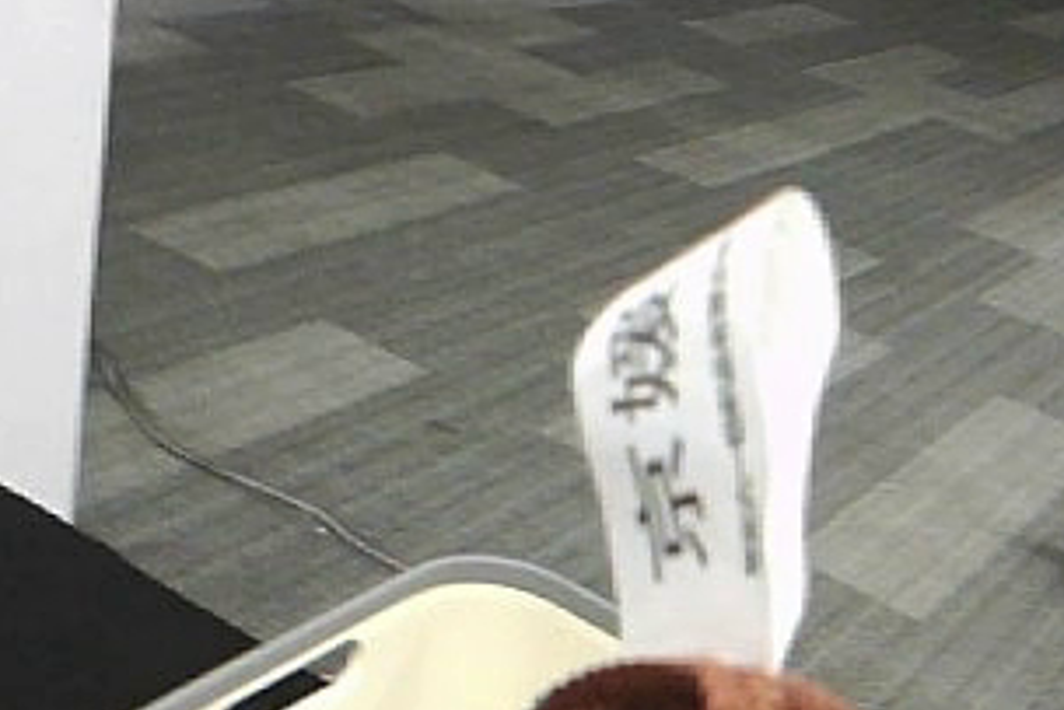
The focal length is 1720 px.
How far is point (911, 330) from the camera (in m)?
3.80
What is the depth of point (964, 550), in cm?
293.3
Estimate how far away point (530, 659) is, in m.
0.80
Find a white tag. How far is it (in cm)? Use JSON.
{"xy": [701, 368], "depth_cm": 13.3}
